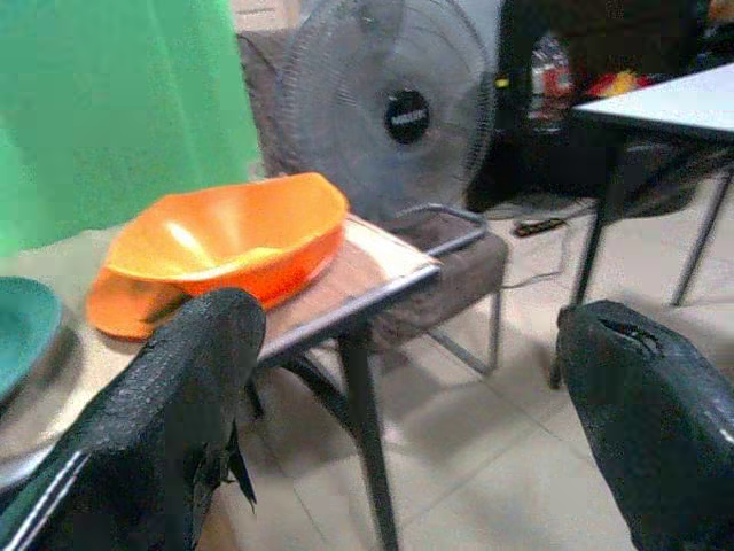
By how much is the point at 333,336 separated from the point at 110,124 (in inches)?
14.75

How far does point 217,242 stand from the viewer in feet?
1.443

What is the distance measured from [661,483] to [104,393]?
7.9 cm

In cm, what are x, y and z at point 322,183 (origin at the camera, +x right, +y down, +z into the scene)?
(-4.3, -8.3, 42.0)

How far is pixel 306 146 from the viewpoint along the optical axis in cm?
80.6

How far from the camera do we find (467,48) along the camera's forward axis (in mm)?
856

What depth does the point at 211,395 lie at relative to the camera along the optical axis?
0.074 meters

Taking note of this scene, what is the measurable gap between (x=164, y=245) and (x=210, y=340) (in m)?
0.373

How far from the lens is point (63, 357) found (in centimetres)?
35.6

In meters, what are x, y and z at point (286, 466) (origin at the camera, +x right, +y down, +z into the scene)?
(-0.180, 0.407, 0.998)

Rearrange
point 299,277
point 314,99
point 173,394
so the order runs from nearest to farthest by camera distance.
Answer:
point 173,394, point 299,277, point 314,99

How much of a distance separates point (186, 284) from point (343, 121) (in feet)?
1.823

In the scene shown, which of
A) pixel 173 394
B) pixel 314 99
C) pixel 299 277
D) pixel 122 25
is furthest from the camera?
pixel 314 99

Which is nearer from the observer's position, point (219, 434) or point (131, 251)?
point (219, 434)

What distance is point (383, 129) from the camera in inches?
31.82

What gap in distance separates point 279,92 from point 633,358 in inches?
31.28

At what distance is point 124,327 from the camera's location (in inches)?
14.17

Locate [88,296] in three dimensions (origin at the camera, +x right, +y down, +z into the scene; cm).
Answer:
(-24.1, 1.8, 39.9)

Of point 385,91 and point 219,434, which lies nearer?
point 219,434

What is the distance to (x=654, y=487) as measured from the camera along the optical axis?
0.226 ft

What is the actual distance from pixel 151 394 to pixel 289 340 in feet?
0.953

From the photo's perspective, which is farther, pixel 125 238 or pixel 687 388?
pixel 125 238

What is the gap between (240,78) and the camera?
57.1 centimetres
